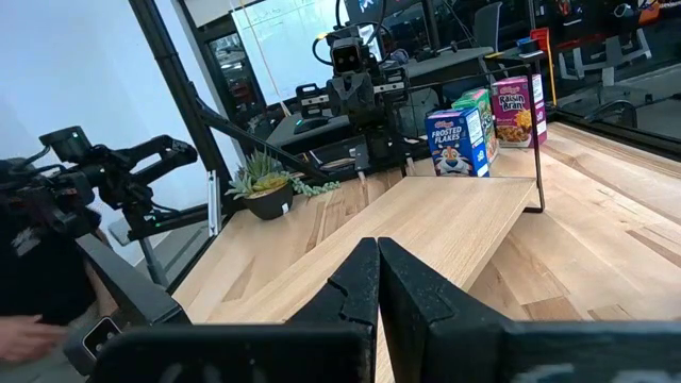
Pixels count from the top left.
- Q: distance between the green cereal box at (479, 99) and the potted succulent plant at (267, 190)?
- 0.405 m
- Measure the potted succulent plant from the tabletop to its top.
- 0.098 m
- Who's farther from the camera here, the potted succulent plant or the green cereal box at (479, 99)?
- The potted succulent plant
